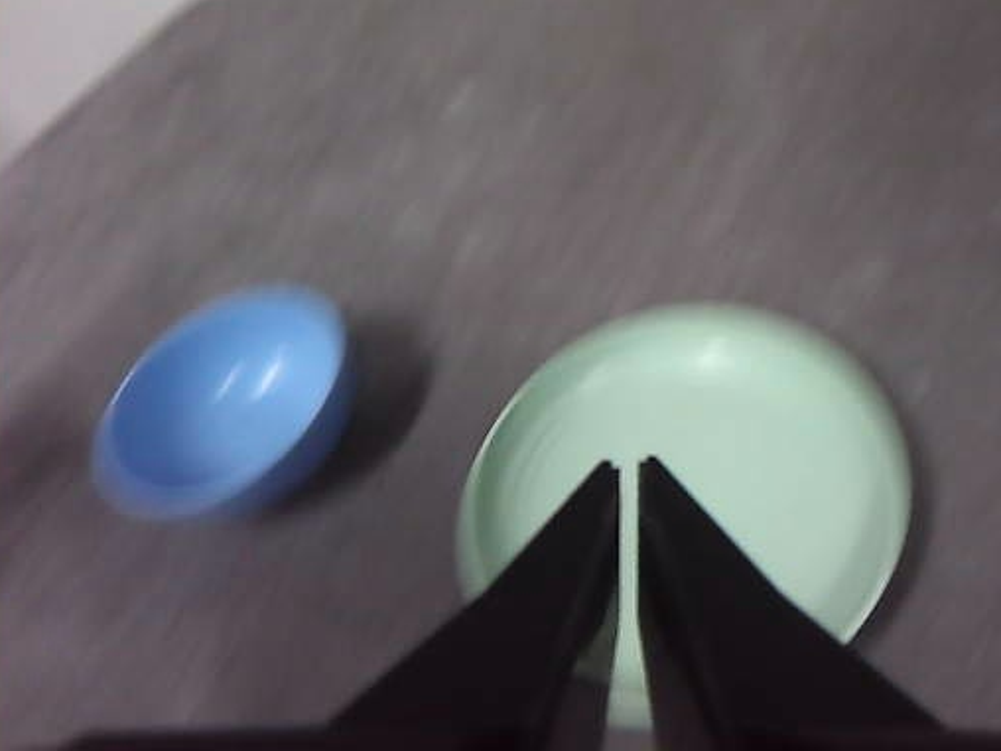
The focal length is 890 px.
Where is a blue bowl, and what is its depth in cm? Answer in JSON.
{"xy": [227, 401], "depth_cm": 51.9}
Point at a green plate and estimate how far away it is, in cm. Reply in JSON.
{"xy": [747, 438], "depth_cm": 43.1}
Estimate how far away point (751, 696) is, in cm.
7.0
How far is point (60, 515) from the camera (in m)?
0.513
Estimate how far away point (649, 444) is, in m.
0.442
